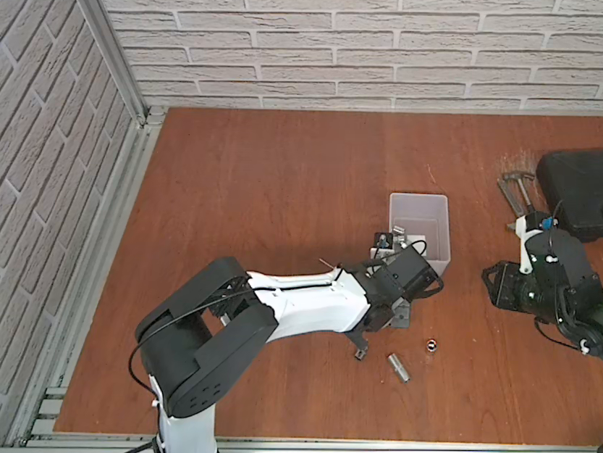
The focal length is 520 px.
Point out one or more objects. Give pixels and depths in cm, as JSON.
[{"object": "long silver socket", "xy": [395, 363], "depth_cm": 86.0}, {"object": "black plastic tool case", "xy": [587, 193], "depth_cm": 101.4}]
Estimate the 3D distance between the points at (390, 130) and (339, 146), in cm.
12.8
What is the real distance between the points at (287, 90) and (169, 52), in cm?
26.8
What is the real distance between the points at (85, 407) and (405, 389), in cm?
50.6
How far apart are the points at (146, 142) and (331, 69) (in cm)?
45.3
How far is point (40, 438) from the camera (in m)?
0.820
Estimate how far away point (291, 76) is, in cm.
119.4
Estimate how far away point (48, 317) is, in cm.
92.6
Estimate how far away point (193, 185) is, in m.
1.102
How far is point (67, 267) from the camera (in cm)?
98.5
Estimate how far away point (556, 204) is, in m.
1.022
